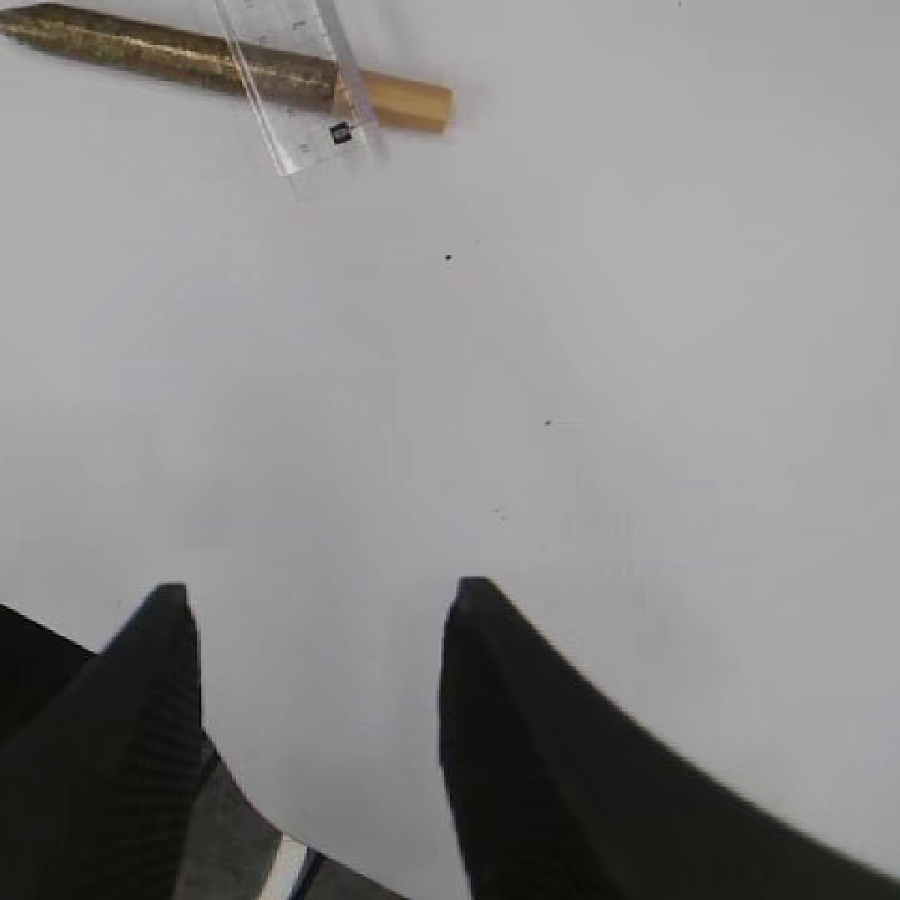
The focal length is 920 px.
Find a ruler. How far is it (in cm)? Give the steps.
Pixel: (308, 139)
Edges: (251, 99), (354, 59)
Size in pixels = sqrt((354 - 251)^2 + (99 - 59)^2) = 110 px
Physical size: about 3.1 cm
Depth = focal length * physical size / size in pixels = 920 * 3.1 / 110 = 25.9 cm
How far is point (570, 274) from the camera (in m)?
0.27
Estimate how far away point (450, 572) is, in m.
0.29
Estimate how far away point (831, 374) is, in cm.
27.3
